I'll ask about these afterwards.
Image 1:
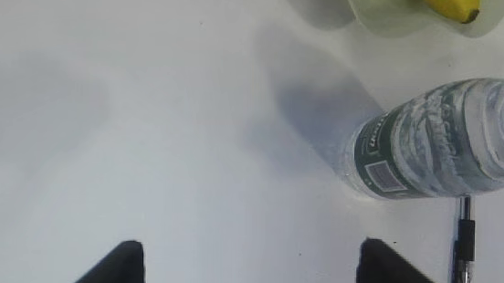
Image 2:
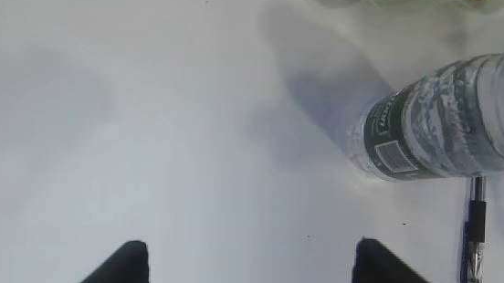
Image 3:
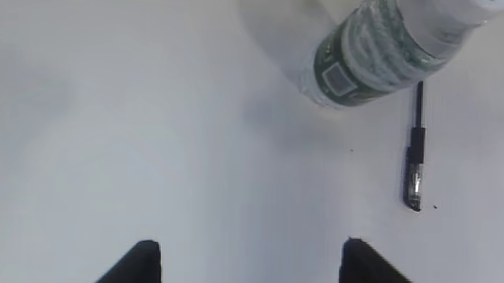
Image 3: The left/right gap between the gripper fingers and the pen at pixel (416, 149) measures five inches to the right.
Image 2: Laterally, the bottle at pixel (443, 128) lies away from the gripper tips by four inches to the right.
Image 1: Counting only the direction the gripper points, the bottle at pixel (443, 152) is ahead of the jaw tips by four inches.
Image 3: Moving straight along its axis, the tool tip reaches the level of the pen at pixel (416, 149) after ten inches.
